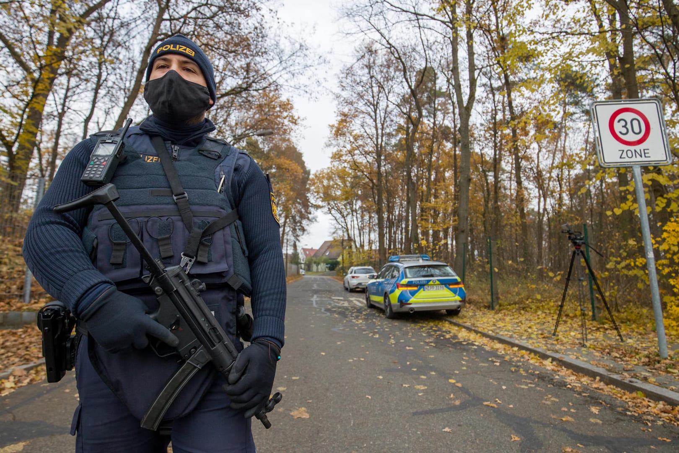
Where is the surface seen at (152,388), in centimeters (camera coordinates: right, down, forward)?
(-59, 51, 130)

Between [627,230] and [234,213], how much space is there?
419 inches

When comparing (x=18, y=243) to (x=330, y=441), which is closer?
(x=330, y=441)

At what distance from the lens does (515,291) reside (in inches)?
512

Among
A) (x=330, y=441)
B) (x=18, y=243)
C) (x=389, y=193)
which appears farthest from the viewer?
(x=389, y=193)

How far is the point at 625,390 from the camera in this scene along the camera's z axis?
465 cm

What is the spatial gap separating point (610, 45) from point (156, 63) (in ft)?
33.0

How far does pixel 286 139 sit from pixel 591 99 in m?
15.2

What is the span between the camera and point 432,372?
18.2 feet

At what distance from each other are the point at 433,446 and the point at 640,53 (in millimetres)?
11918

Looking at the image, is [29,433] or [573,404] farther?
[573,404]

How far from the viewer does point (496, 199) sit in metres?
18.2

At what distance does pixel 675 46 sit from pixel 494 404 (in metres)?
5.74

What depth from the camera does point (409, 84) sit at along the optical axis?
57.1 feet

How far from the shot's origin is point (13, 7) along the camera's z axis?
24.7 feet

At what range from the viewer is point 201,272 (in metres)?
1.39

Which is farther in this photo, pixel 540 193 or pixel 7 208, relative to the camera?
pixel 540 193

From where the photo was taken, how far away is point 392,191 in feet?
115

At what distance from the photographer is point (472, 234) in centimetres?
2847

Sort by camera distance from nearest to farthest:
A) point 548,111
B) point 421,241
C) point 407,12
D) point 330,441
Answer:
1. point 330,441
2. point 548,111
3. point 407,12
4. point 421,241

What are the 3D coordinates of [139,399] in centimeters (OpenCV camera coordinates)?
(-62, 54, 129)

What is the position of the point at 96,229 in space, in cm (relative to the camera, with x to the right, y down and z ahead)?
(-81, 1, 137)

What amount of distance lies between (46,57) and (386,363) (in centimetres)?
819
